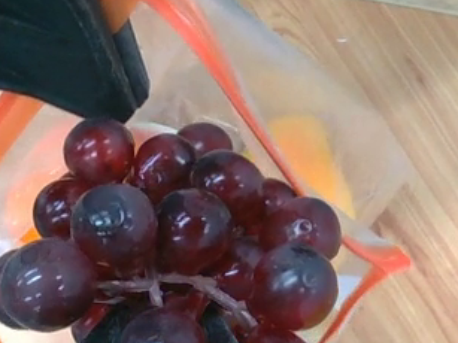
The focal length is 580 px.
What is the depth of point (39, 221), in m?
0.140
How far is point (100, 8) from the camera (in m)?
0.145
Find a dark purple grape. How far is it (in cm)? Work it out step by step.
Pixel: (296, 282)
Opposite edges: (254, 279), (336, 296)
Size in pixels = sqrt((336 - 254)**2 + (296 - 279)**2) = 84 px
Real size ~ 1.7 cm
Distance = focal length * real size / size in pixels = 580 * 1.7 / 84 = 11.7 cm
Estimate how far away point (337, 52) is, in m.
0.421
